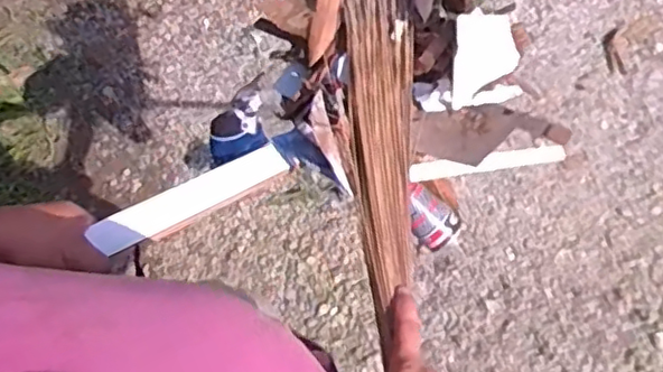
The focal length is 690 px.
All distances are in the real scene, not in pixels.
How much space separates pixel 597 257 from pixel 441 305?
392 millimetres

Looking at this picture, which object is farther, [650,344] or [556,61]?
[556,61]

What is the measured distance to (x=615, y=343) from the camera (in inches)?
60.11

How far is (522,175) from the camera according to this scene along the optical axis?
1616 mm

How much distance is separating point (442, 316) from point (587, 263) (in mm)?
369

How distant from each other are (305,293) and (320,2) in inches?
33.34

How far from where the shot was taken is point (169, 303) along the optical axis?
1.289ft

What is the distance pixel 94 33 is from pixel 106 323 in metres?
1.543

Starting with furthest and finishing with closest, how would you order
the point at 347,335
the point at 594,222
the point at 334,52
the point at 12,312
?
1. the point at 594,222
2. the point at 347,335
3. the point at 334,52
4. the point at 12,312

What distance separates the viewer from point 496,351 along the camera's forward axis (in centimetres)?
149.1

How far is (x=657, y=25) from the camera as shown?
1770mm

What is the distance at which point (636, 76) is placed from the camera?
1719 mm

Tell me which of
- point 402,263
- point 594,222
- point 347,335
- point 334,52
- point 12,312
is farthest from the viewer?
point 594,222

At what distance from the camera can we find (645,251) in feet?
5.266

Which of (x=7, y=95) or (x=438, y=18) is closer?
(x=438, y=18)

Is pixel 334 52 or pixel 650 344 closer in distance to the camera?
pixel 334 52

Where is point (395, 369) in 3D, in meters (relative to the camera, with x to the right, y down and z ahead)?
(0.055, 0.157, 0.594)

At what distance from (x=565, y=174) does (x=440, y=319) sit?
0.467m

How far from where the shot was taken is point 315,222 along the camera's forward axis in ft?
5.090

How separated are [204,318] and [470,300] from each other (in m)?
1.192

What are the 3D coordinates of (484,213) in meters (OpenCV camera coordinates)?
(0.351, 0.063, 1.587)

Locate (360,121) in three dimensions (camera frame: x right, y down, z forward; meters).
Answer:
(0.030, -0.068, 0.728)

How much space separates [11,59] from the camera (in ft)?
5.546
